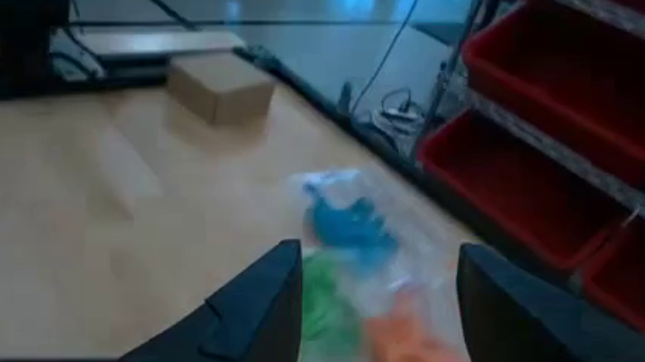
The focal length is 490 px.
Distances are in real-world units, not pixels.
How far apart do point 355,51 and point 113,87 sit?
9.597 ft

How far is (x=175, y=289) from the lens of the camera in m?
0.421

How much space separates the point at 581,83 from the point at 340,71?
1923mm

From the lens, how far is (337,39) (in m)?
3.557

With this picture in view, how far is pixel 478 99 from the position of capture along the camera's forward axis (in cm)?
136.8

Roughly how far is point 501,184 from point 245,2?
2.882 m

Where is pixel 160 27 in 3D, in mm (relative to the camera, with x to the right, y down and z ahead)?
(-976, -923, 2934)

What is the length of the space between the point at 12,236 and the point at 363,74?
2845 millimetres

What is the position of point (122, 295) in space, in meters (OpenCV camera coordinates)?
(-0.165, 0.094, 0.402)

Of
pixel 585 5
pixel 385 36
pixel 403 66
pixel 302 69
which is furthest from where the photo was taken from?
pixel 385 36

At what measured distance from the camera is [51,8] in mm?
551

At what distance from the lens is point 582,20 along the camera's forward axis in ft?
4.119

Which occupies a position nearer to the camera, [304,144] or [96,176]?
[96,176]

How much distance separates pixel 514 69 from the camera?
140.3 cm

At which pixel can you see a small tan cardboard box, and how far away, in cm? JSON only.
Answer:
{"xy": [221, 87], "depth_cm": 64.0}

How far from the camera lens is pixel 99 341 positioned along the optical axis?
0.364 meters

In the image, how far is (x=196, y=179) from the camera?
0.551 meters
